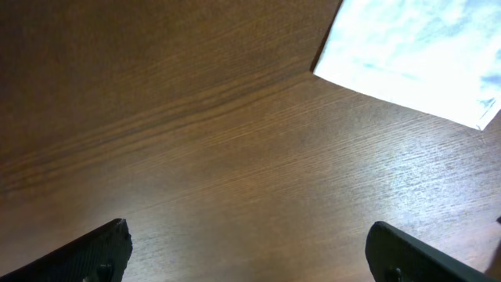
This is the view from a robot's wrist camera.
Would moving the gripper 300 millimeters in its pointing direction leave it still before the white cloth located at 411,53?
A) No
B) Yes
A

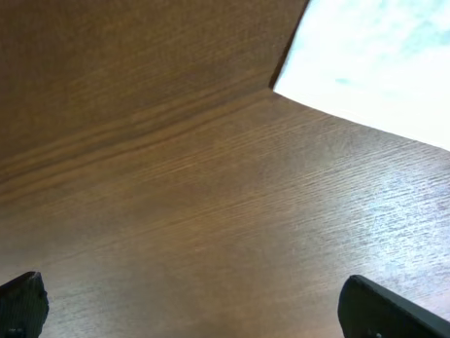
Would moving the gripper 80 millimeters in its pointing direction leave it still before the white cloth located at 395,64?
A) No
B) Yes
B

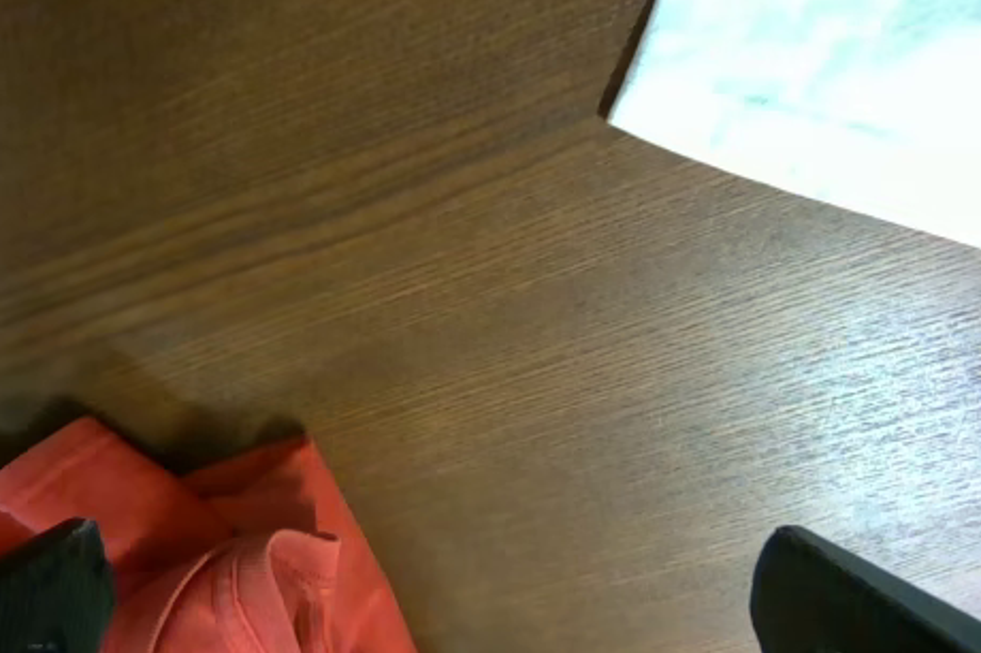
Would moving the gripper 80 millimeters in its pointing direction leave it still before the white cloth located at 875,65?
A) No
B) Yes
B

